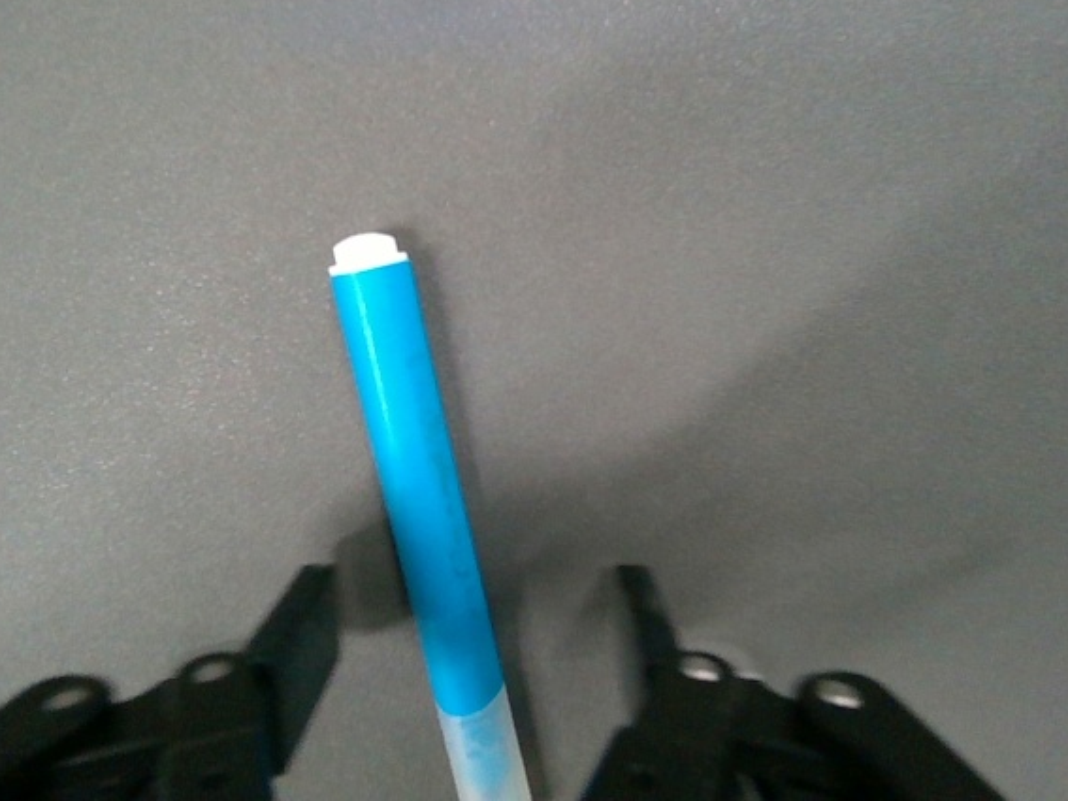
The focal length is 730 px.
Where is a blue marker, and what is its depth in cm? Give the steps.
Position in the image: (400, 434)
Opposite edges: (391, 529), (467, 512)
Size in the image = sqrt((467 - 391)^2 + (529 - 512)^2) = 78 px
True size ≈ 1.5 cm
Depth = focal length * true size / size in the image = 730 * 1.5 / 78 = 14.0 cm
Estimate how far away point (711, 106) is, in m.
0.140
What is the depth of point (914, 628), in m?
0.155
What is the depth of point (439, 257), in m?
0.146
